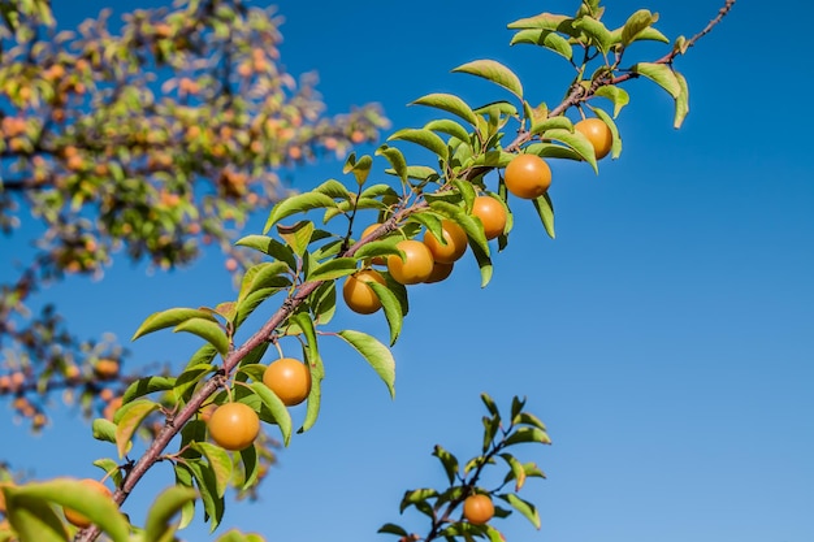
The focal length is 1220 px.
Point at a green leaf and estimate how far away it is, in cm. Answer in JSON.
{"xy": [169, 320], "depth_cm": 73.2}
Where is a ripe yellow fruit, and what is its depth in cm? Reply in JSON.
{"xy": [234, 425], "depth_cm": 72.9}
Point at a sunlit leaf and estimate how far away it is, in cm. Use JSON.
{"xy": [373, 355], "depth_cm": 79.6}
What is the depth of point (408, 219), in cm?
78.8
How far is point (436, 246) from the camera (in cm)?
80.4
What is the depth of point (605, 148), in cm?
85.9
